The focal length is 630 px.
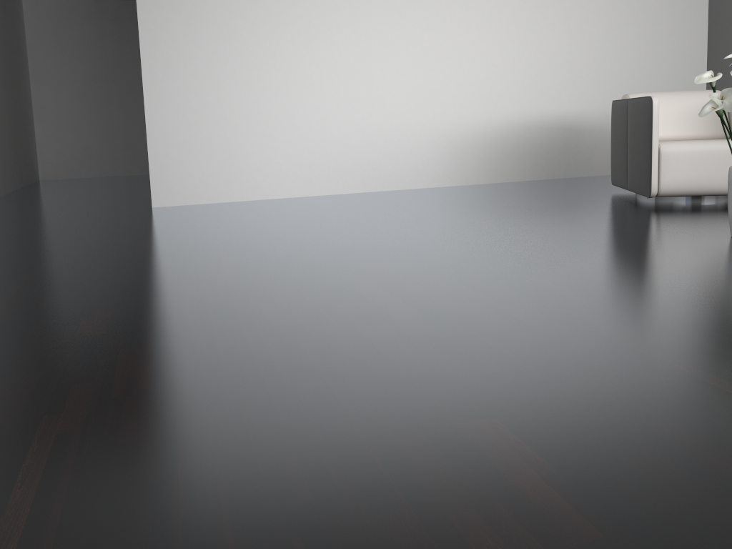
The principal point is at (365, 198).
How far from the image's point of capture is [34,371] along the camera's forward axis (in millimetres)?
1492

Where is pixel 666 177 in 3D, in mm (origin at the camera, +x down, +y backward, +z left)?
(-127, -3741, -1787)

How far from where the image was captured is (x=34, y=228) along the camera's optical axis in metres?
3.83

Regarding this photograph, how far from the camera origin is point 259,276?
2.37 m

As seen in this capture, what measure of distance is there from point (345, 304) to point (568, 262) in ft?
3.14

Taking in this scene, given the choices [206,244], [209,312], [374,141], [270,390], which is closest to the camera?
[270,390]

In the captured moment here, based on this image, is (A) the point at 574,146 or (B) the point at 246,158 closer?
(B) the point at 246,158

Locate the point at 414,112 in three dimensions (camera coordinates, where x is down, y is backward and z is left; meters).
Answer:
(-0.72, -5.24, -0.41)

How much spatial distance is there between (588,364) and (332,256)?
1.43m

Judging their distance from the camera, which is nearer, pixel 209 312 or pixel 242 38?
pixel 209 312

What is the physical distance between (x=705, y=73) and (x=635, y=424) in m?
2.03

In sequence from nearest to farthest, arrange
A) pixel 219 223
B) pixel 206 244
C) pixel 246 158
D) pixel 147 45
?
pixel 206 244
pixel 219 223
pixel 147 45
pixel 246 158

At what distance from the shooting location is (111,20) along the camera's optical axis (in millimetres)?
8096

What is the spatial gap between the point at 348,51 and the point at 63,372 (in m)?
3.91

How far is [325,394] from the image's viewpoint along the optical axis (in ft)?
4.27

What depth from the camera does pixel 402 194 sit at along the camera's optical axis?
4906 mm

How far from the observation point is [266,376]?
141 cm

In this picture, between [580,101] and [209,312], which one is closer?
[209,312]

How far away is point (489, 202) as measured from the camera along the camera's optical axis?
424 centimetres

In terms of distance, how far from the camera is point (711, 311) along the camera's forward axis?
175 cm

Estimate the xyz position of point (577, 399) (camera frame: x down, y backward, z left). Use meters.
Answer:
(0.39, -1.24, -0.42)

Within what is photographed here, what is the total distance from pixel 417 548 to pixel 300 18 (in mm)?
4488

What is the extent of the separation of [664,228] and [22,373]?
2.76 meters
